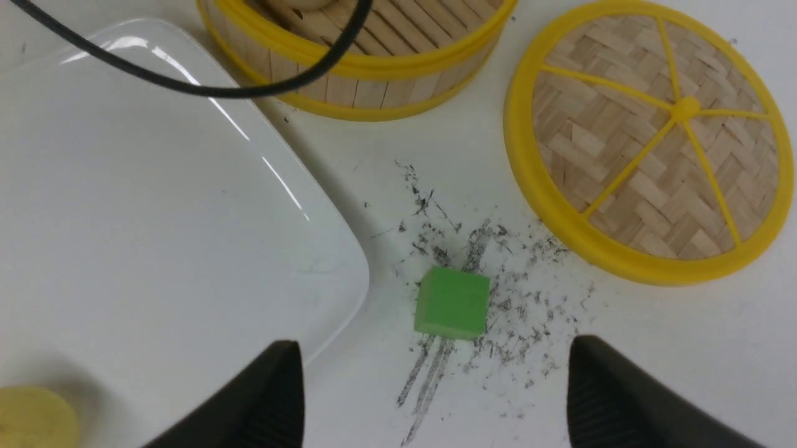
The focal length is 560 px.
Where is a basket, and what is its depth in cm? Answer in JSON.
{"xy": [649, 147], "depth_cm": 38.6}
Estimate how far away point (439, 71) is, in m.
0.354
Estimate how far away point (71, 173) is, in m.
0.340
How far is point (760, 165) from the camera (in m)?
0.410
